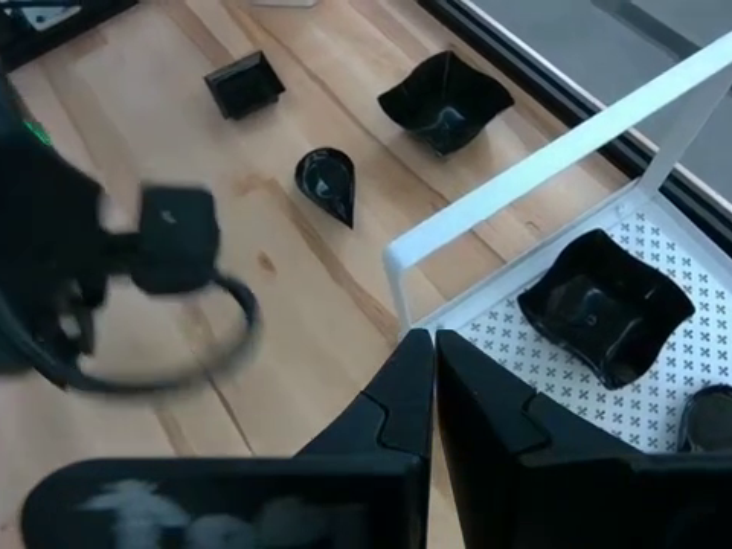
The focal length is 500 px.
**Is pixel (450, 256) or is pixel (720, 86) the farther one from the camera? Format: JSON**
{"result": "pixel (450, 256)"}

**Tell me the distance between the wavy square plate at (604, 311) and pixel (333, 57). Use cm. Format: JSON**
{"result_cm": 34.7}

**nearer the camera? the wavy square plate at (604, 311) or pixel (690, 41)
Format: JSON**
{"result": "wavy square plate at (604, 311)"}

